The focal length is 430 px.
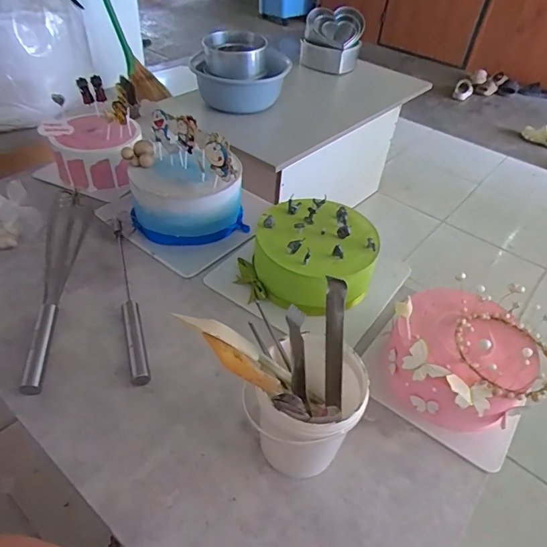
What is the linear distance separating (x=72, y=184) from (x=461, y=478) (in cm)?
83.2

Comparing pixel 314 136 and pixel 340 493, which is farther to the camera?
pixel 314 136

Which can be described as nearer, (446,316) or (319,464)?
(319,464)

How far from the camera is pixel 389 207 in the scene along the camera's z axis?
182.2 cm

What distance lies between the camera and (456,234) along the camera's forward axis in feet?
5.408

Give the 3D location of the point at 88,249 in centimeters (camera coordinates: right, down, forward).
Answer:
(-32.4, -4.2, 75.1)

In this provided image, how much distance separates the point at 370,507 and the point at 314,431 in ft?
0.514

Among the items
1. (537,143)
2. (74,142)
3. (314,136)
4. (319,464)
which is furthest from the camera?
(537,143)

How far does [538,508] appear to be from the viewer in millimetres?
978

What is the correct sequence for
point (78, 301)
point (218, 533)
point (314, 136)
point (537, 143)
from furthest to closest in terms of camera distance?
point (537, 143), point (314, 136), point (78, 301), point (218, 533)

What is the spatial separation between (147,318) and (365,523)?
409 mm

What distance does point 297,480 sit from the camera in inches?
19.52

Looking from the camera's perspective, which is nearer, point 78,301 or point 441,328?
point 441,328

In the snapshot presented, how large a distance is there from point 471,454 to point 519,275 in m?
1.199

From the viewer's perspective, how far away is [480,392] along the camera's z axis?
50.1cm

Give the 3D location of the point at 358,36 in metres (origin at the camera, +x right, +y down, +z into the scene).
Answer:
(0.298, -0.834, 1.513)

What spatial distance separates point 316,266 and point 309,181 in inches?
27.42

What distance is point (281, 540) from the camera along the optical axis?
453 millimetres

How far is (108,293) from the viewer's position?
0.685 metres

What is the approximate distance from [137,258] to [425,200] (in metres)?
1.433

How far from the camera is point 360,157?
1451mm

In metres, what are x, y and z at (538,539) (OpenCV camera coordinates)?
(0.581, 0.584, 0.943)

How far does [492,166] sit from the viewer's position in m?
2.037
